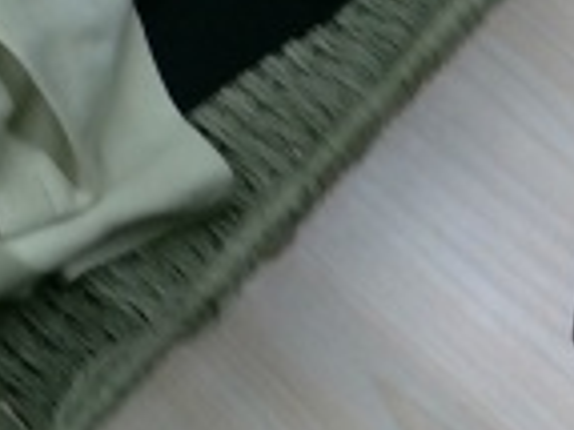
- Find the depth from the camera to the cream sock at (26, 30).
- I'd estimate 236 millimetres.
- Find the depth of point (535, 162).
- I'd estimate 316 millimetres.
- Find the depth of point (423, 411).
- I'd estimate 292 millimetres.
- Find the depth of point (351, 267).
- I'd estimate 297 millimetres.
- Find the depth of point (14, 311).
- I'd estimate 269 millimetres.
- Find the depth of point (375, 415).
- I'd estimate 288 millimetres.
